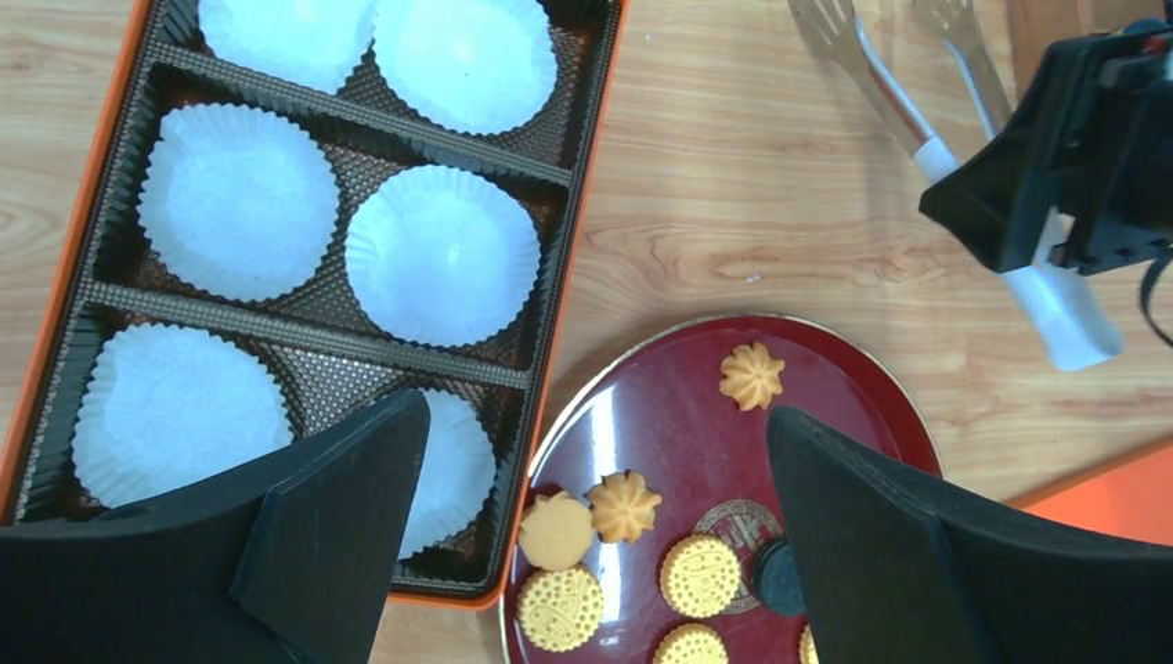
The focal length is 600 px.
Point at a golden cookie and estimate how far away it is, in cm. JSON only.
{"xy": [559, 598], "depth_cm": 32.5}
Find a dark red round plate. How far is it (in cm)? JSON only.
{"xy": [649, 422], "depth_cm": 35.5}
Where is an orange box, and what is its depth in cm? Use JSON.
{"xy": [165, 40], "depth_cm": 25.2}
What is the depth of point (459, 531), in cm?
30.5
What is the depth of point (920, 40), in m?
0.431
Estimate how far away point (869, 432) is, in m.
0.404
